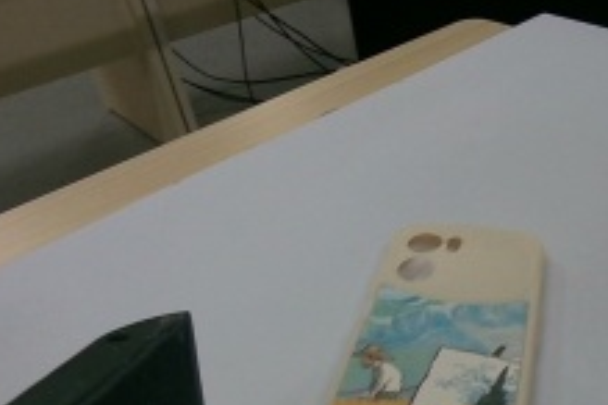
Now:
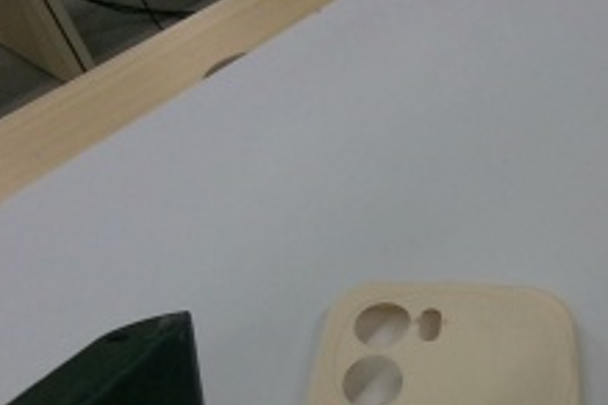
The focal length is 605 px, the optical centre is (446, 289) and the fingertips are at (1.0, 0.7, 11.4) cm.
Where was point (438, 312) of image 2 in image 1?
[459, 238]
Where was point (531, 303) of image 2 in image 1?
[518, 238]
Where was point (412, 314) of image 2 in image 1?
[443, 238]
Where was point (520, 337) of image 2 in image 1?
[509, 253]
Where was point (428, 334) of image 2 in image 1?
[452, 249]
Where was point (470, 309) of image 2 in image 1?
[479, 238]
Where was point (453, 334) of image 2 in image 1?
[467, 249]
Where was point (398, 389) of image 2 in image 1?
[430, 273]
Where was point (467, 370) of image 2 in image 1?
[474, 267]
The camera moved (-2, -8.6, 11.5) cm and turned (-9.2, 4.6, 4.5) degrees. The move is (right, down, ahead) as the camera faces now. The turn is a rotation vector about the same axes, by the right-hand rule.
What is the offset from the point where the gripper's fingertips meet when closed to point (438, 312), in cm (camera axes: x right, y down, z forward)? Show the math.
Match in image 1: (459, 238)
Lens distortion: small
With the camera's turn undone = (459, 238) rotated by (9.2, -4.6, -4.5) degrees = (402, 139)
Parallax in y = 139 - 312 = -173 px
Pixels from centre = 139 - 289 = -150 px
Depth = (focal length * move down - pixels from centre * move ahead) / parallax = (605 * (-8.6) - (-150) * 11.5) / (-173) = (-5203 - (-1725)) / (-173) = -3478 / (-173) = 20.1 cm
Right of the camera = (x - centre x) * depth / focal length = (438 - 446) * 20.1 / 605 = -0.3 cm
Down from the camera = (y - centre y) * depth / focal length = (312 - 289) * 20.1 / 605 = 0.8 cm
Offset = (right, down, depth) - fingertips = (-0.3, 0.8, 20.1) - (1.0, 0.7, 11.4) = (-1.3, 0.1, 8.7) cm
Is that point where the fingertips would close? no
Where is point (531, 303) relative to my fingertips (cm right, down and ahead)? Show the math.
Match in image 1: (518, 238)
Lens distortion: small
With the camera's turn undone = (518, 238) rotated by (9.2, -4.6, -4.5) degrees = (462, 135)
Parallax in y = 135 - 303 = -168 px
Pixels from centre = 135 - 289 = -154 px
Depth = (focal length * move down - pixels from centre * move ahead) / parallax = (605 * (-8.6) - (-154) * 11.5) / (-168) = (-5203 - (-1771)) / (-168) = -3432 / (-168) = 20.4 cm
Right of the camera = (x - centre x) * depth / focal length = (531 - 446) * 20.4 / 605 = 2.9 cm
Down from the camera = (y - centre y) * depth / focal length = (303 - 289) * 20.4 / 605 = 0.5 cm
Offset = (right, down, depth) - fingertips = (2.9, 0.5, 20.4) - (1.0, 0.7, 11.4) = (1.9, -0.2, 9.0) cm
Is that point where the fingertips would close? no
